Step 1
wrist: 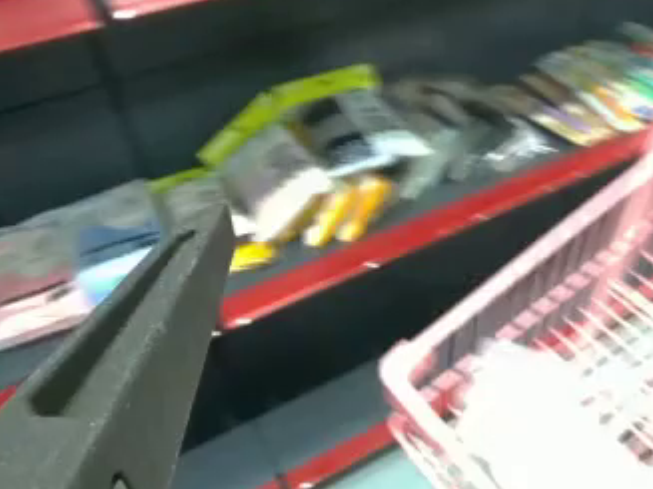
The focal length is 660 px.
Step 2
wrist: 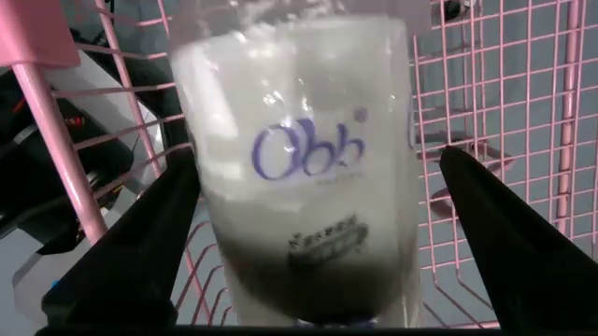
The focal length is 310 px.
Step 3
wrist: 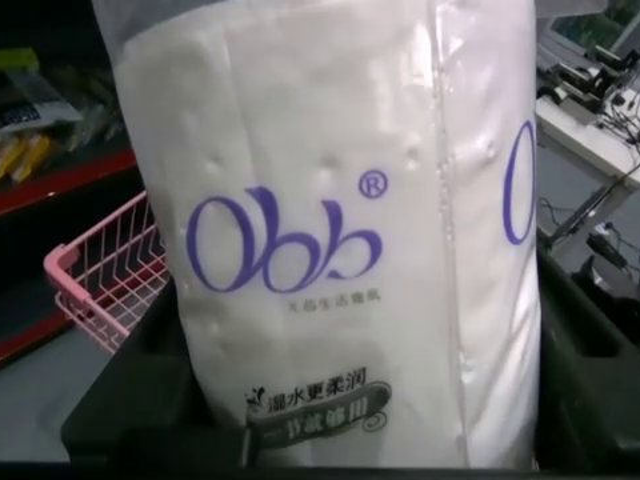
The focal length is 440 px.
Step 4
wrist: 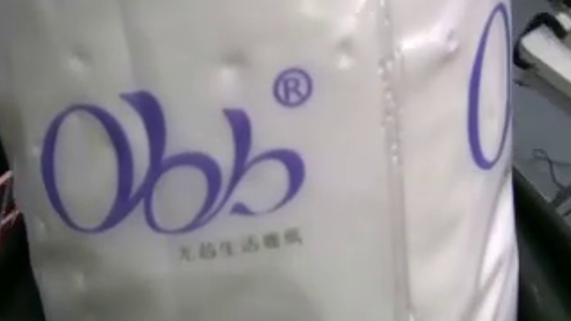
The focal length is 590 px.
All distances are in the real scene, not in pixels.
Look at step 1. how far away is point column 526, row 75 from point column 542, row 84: 3.2 inches
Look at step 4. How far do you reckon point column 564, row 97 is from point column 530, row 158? 40.0 inches
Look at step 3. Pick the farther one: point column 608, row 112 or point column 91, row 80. Point column 608, row 112
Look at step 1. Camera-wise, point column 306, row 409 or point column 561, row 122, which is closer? Point column 561, row 122
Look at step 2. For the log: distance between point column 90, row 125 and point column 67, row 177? 22.5 inches
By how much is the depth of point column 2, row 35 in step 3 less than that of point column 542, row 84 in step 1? 8.0 inches
